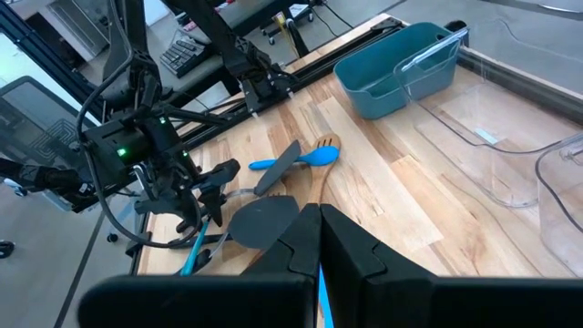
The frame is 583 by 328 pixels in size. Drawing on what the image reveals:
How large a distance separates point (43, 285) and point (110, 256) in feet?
2.15

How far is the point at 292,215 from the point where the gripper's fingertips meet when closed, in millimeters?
356

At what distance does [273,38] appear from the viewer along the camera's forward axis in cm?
359.0

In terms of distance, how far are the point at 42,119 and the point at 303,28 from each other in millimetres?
2890

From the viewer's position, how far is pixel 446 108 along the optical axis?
1.645ft

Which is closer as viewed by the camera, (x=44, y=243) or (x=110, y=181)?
(x=110, y=181)

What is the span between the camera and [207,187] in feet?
1.49

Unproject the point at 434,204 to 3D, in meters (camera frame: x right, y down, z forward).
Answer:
(0.191, 0.052, 0.394)

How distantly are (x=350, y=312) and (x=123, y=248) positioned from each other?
8.061 ft

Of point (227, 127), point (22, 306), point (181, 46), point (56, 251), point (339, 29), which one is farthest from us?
point (339, 29)

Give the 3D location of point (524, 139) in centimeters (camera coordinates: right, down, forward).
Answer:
(31.7, -3.5, 40.1)

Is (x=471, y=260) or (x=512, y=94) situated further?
(x=512, y=94)

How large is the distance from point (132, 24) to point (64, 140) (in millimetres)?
2045

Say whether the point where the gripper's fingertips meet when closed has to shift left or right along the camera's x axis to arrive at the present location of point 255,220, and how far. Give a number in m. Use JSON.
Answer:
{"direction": "left", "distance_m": 0.068}

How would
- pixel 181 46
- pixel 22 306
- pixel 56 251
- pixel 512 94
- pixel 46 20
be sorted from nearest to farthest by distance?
pixel 512 94
pixel 181 46
pixel 22 306
pixel 56 251
pixel 46 20

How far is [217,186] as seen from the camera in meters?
0.46

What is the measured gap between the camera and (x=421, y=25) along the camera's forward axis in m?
0.58

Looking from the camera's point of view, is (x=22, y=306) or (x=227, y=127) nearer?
(x=227, y=127)

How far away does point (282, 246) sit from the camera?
71 mm

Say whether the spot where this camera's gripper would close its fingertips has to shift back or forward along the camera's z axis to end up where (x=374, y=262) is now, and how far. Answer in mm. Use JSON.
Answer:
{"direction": "back", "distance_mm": 47}

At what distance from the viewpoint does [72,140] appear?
2020 millimetres

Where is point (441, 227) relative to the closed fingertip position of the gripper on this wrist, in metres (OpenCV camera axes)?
(0.177, 0.059, 0.260)

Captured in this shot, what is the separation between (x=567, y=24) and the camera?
69.36 inches

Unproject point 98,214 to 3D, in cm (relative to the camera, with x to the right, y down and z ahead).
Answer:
(-173.8, 44.1, 263.9)

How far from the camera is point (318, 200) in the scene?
1.574ft

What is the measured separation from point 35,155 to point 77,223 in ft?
3.70

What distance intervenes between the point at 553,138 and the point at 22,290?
3.27m
